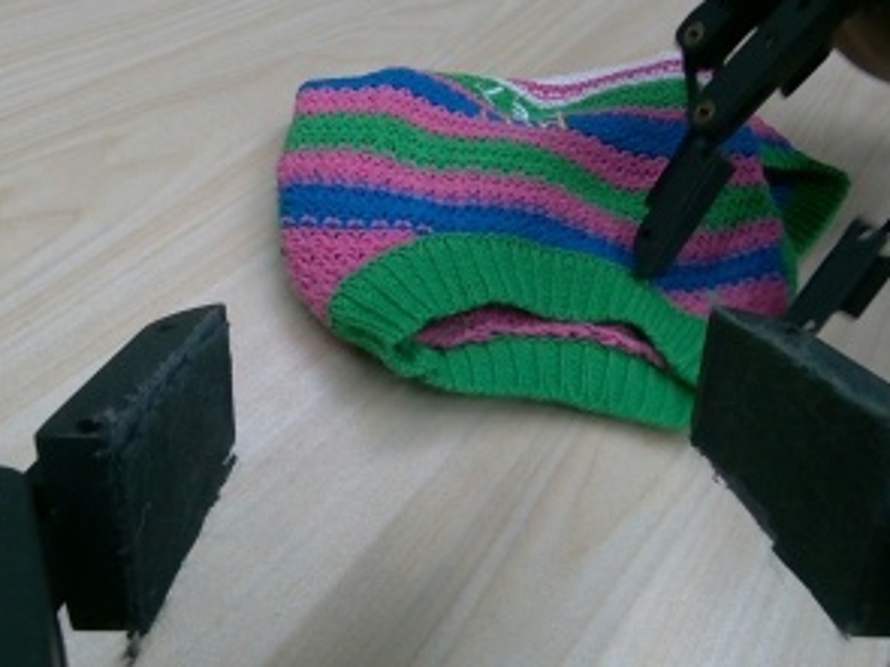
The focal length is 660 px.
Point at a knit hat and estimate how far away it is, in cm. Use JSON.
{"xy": [523, 227], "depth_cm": 19.6}
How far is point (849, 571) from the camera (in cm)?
6.8
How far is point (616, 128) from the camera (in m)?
0.23
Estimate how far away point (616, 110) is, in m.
0.24
